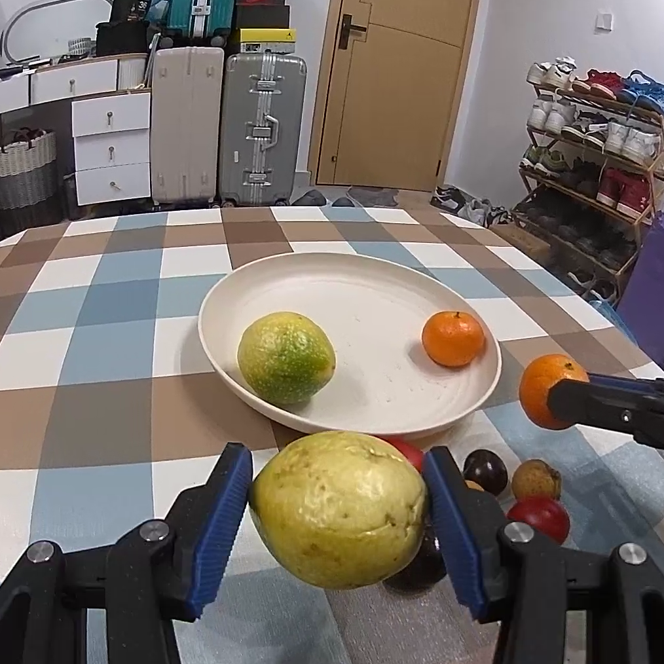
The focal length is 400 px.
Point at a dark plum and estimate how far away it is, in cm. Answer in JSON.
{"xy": [486, 465], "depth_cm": 22.1}
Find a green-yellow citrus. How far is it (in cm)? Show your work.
Location: (285, 357)
Edges: (250, 323), (318, 392)
Span in the image = √((318 - 250)² + (392 - 323)²) = 97 px
True span ≈ 6.0 cm
Distance from the camera = focal length × true span / span in the image = 400 × 6.0 / 97 = 24.7 cm
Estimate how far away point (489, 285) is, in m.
0.489
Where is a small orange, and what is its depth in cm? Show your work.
Location: (452, 339)
Edges: (453, 310), (453, 369)
Span in the image = 369 - 310 = 59 px
True span ≈ 4.8 cm
Distance from the camera = focal length × true span / span in the image = 400 × 4.8 / 59 = 32.5 cm
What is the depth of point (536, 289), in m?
0.509
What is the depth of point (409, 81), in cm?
231.4
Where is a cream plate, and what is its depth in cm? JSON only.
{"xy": [374, 279], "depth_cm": 41.1}
